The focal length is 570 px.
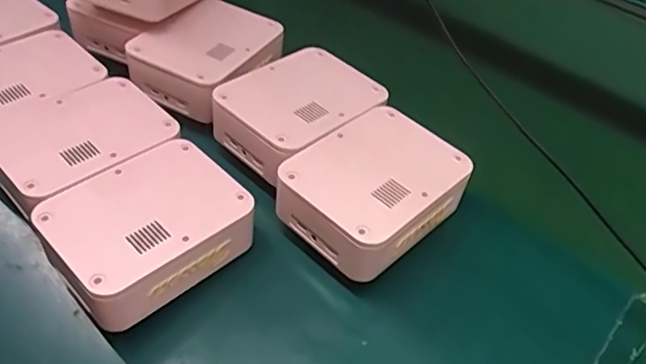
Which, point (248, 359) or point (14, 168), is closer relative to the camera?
point (248, 359)

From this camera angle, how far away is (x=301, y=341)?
390mm

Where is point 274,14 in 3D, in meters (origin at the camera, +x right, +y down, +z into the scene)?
(-0.087, -0.303, 1.031)

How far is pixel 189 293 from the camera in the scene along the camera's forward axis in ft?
1.334

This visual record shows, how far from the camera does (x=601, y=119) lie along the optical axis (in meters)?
0.598

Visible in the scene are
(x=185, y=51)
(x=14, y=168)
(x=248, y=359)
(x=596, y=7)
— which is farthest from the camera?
(x=596, y=7)

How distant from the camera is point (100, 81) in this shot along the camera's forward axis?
0.492 metres

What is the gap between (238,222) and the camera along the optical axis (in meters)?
0.397

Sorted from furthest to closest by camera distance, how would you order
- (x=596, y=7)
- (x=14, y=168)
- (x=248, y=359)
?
(x=596, y=7), (x=14, y=168), (x=248, y=359)

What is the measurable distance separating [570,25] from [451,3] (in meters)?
0.156

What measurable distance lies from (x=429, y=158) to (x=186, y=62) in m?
0.218

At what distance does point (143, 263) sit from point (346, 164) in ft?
0.518

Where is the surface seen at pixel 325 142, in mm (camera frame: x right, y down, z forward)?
(2, -30, 431)

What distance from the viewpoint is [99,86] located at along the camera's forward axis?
19.27 inches

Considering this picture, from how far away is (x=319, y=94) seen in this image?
0.475 metres

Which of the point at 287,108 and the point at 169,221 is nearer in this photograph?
the point at 169,221

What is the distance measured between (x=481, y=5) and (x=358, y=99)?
377 mm

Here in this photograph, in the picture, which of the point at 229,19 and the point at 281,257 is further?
the point at 229,19

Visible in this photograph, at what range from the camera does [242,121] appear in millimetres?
447

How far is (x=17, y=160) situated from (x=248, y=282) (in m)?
0.196

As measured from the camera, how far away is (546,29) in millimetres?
755

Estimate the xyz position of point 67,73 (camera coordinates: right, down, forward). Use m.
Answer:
(-0.218, -0.093, 0.487)
